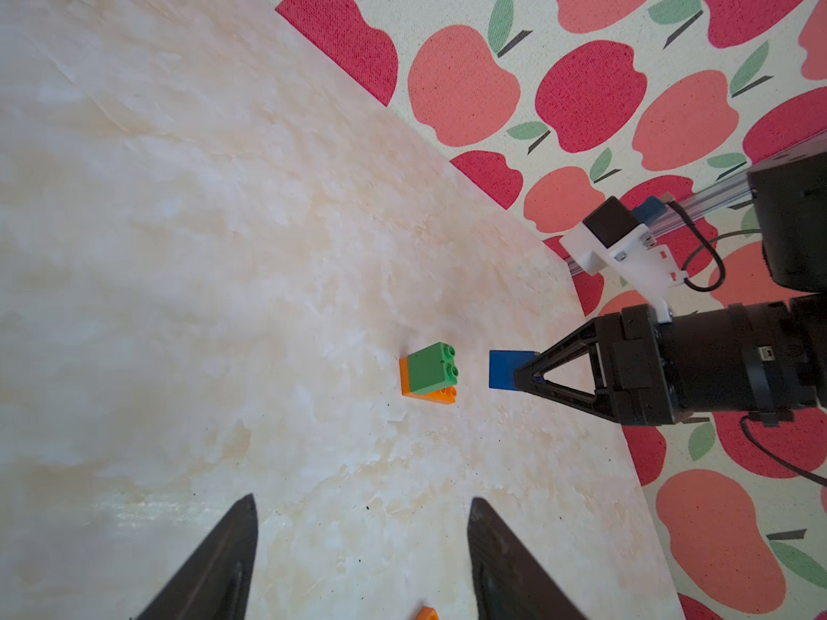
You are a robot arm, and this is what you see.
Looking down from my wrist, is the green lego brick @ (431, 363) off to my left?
no

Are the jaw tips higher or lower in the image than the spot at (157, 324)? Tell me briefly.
The jaw tips are lower in the image.

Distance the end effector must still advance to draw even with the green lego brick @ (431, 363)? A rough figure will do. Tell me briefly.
The green lego brick @ (431, 363) is 18 cm ahead.

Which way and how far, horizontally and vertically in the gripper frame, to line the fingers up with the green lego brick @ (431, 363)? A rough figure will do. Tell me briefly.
You'd move 6 cm to the right and 8 cm down.

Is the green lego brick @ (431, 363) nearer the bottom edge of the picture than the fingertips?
No.

